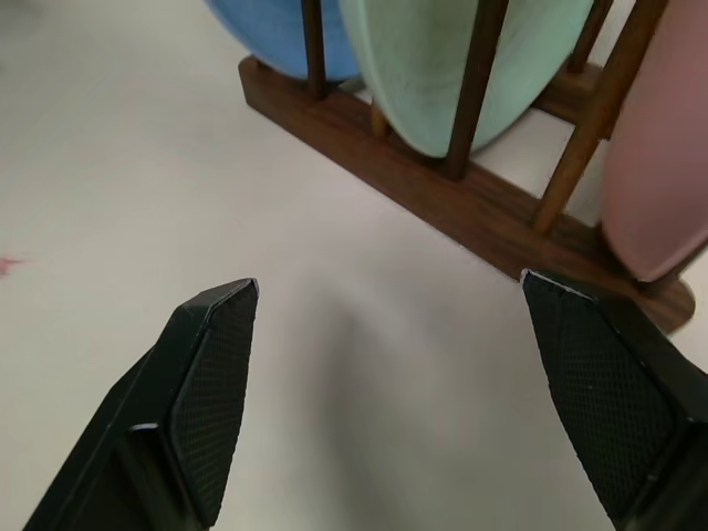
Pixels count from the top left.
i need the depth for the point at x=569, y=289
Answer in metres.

Roughly 0.081 m from the viewpoint.

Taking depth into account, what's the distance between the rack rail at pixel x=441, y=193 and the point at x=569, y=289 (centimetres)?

Somewhere around 9.2 cm.

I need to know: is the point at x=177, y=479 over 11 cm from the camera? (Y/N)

N

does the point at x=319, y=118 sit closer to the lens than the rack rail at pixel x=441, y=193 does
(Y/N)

N

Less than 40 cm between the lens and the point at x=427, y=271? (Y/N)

Y

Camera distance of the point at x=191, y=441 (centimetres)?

6.4 cm or so.

